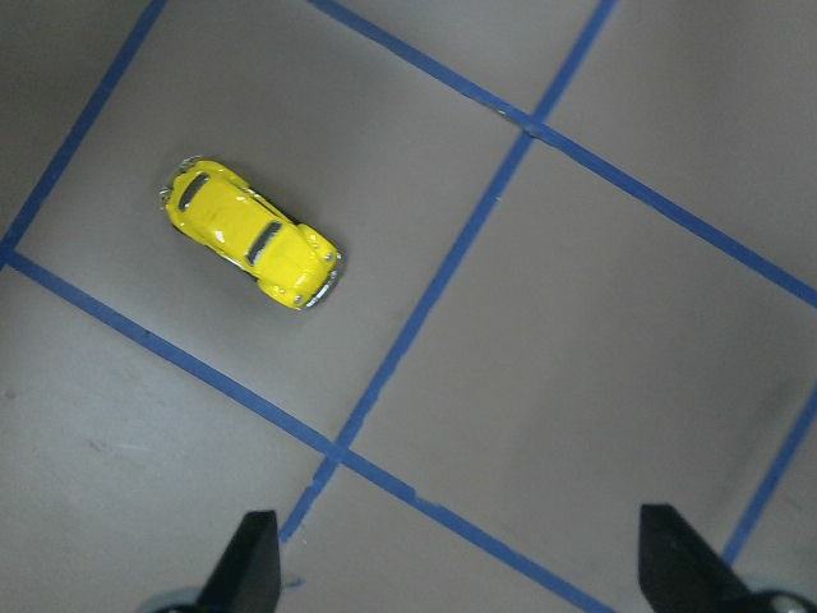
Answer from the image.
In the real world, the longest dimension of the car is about 11.4 centimeters.
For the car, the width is 4.3 centimeters.
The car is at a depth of 34.0 centimeters.
